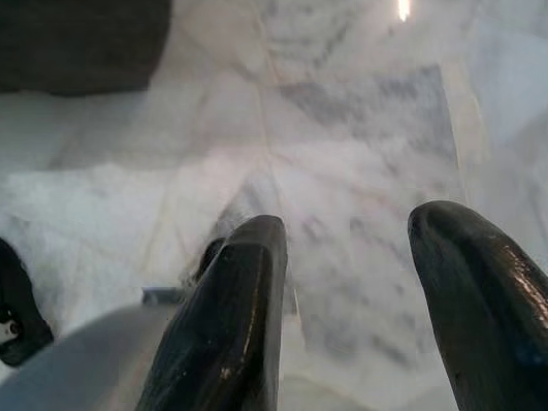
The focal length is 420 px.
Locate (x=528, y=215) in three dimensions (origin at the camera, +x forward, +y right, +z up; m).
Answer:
(0.704, 0.438, -0.017)

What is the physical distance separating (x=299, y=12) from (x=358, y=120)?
0.19m

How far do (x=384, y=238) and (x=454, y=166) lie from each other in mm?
170

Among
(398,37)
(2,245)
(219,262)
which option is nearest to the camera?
(219,262)

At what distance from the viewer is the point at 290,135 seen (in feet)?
2.14

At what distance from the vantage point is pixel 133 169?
62.8cm

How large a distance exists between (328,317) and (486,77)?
480mm

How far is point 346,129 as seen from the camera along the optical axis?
2.169ft

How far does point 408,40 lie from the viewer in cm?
67.1

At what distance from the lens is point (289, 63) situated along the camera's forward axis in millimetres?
655

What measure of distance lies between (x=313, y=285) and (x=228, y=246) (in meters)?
0.59

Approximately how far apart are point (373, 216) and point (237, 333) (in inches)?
24.69

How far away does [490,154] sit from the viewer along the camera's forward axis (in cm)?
69.2

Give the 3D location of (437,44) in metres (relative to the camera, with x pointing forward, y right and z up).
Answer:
(0.678, 0.270, 0.267)

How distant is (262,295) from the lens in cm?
6.5

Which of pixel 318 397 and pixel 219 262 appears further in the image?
pixel 318 397

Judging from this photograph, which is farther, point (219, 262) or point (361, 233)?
point (361, 233)

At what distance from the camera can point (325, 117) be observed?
2.159ft

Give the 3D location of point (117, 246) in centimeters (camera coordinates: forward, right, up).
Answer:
(62.2, -23.3, -6.0)

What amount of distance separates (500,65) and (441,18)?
5.20 inches

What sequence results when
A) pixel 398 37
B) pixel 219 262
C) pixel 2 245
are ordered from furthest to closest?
pixel 398 37 → pixel 2 245 → pixel 219 262

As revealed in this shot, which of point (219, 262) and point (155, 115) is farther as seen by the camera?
point (155, 115)

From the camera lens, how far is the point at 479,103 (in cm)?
68.9
